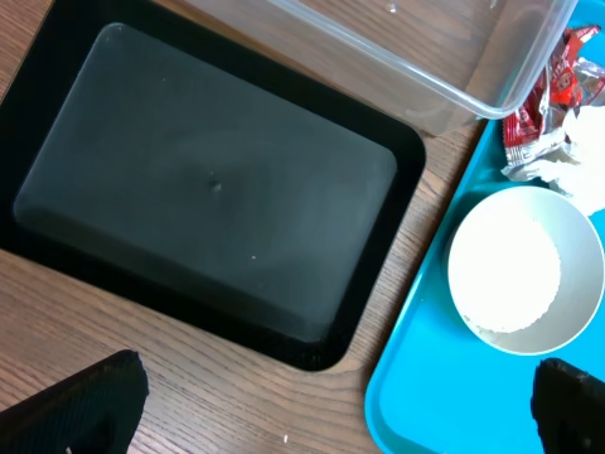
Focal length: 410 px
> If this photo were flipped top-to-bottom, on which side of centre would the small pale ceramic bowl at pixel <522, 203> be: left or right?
right
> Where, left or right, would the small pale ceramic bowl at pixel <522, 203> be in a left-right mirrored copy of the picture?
left
